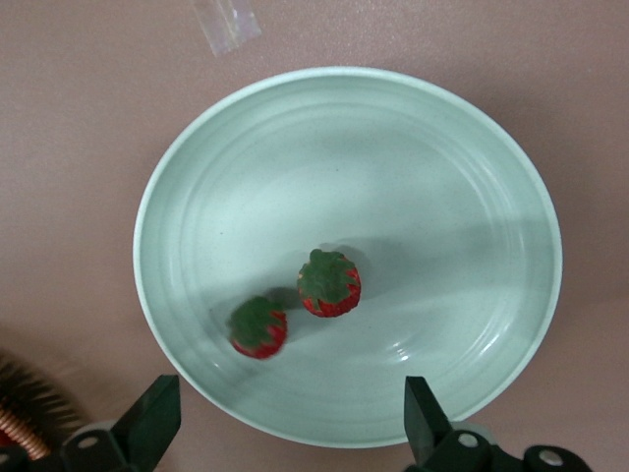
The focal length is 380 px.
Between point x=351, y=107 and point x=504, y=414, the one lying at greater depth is point x=504, y=414.
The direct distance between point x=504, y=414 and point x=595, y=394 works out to 2.0 inches.
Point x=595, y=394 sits 8.6 inches from the camera.
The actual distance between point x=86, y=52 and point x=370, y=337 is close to 7.8 inches.
